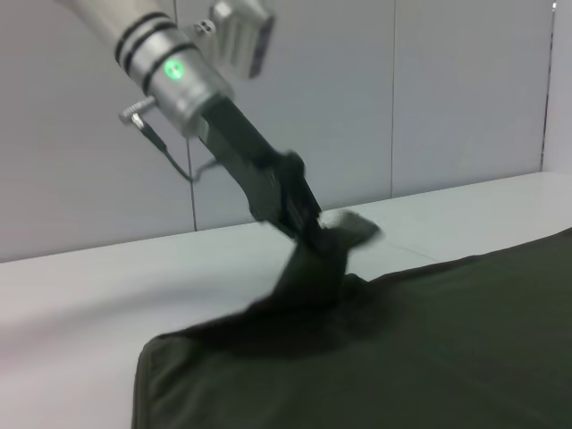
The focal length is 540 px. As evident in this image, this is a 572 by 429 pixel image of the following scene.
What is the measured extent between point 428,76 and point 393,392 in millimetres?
751

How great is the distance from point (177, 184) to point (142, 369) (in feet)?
1.429

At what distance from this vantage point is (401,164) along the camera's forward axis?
1.024m

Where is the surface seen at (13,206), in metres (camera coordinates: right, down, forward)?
(-0.364, -0.013, 0.718)

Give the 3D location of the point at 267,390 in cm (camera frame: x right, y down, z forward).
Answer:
(-1.7, 12.4, 38.7)

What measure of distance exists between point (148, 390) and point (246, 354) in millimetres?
80

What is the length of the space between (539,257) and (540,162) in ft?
2.045

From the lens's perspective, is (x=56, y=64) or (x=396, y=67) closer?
(x=56, y=64)

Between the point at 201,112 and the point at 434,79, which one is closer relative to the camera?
the point at 201,112

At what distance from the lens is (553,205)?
0.915 metres

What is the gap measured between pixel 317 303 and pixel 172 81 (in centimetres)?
24.6

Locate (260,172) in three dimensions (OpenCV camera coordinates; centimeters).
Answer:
(-2.7, -3.9, 48.2)

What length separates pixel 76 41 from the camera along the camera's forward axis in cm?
71.4

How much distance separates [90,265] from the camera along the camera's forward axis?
2.289 feet

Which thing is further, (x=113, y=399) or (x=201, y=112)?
(x=201, y=112)

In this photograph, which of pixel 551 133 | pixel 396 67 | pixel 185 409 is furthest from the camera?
pixel 551 133

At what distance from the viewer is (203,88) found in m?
0.478

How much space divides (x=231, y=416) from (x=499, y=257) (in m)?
0.424

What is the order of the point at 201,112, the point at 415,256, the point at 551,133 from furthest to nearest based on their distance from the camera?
the point at 551,133 → the point at 415,256 → the point at 201,112

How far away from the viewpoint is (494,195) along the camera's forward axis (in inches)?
39.94

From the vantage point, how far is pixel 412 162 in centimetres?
103.5

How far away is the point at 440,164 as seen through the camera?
1.071 meters

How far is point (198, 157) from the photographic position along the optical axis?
828 millimetres
